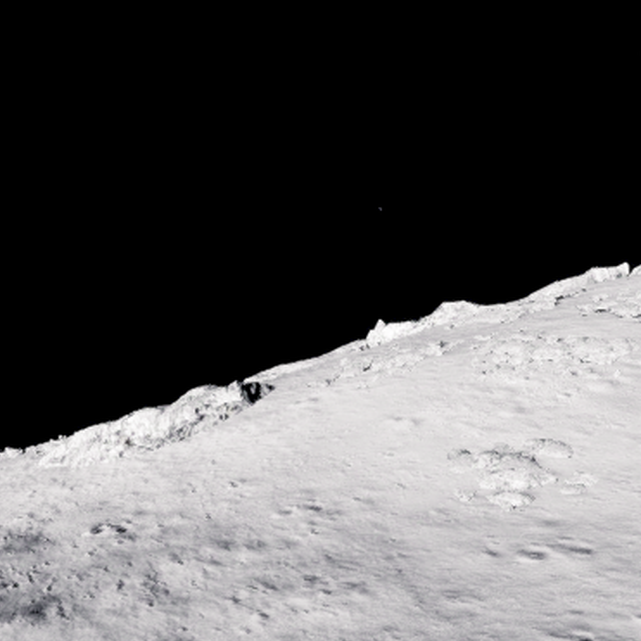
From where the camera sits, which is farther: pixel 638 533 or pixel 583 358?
pixel 583 358

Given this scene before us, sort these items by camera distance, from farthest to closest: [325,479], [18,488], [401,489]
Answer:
[18,488], [325,479], [401,489]

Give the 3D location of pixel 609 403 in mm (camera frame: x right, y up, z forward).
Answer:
(12320, -3583, 24812)

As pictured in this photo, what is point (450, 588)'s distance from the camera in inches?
557

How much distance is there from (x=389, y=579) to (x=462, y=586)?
1.90m

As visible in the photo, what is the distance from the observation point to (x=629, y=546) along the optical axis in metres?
14.8

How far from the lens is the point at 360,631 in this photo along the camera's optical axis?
42.0 feet

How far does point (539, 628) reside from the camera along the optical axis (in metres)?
11.9

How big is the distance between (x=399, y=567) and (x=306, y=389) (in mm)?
22175

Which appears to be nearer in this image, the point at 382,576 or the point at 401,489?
the point at 382,576

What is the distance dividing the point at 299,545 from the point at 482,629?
6.98 meters

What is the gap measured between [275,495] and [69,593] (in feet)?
27.7

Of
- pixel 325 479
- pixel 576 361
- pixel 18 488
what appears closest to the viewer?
pixel 325 479

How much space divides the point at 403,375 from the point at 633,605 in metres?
22.4

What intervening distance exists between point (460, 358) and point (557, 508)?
17.4 meters

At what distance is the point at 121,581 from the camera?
1679 centimetres

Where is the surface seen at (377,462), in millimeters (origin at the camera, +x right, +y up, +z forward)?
(2328, -6010, 23842)

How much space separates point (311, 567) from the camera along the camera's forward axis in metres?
16.3

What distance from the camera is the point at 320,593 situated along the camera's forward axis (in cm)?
1481

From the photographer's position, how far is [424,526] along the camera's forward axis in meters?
17.9

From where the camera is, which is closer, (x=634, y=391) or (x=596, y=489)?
(x=596, y=489)

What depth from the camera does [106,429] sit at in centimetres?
3503

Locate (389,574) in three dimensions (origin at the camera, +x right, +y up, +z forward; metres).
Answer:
(1.80, -6.82, 15.29)
